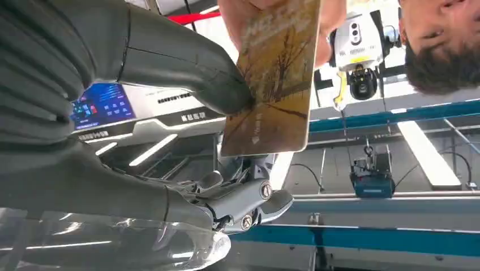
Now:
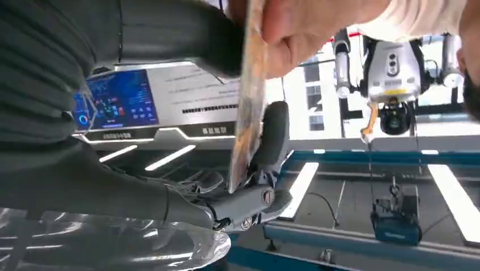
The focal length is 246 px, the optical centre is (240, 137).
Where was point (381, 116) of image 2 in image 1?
[350, 84]
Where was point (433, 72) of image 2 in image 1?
[392, 37]
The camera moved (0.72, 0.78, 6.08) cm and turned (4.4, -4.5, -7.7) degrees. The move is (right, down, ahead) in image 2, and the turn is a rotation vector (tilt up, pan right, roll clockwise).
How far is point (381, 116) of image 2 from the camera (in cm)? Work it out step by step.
Match in image 1: (350, 84)
Lens distortion: small
Corrected for the turn = (350, 84) rotated by (-4.4, 4.5, 7.7) degrees = (378, 119)
Shift in x = 378 - 381 = -3 px, too small to triangulate
Estimated depth ≈ 174.0 cm
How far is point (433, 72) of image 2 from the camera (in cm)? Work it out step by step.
Match in image 1: (392, 37)
Lens distortion: small
Corrected for the turn = (392, 37) rotated by (-4.4, 4.5, 7.7) degrees = (427, 76)
Shift in x = 427 - 433 = -6 px, too small to triangulate
Estimated depth ≈ 149.8 cm
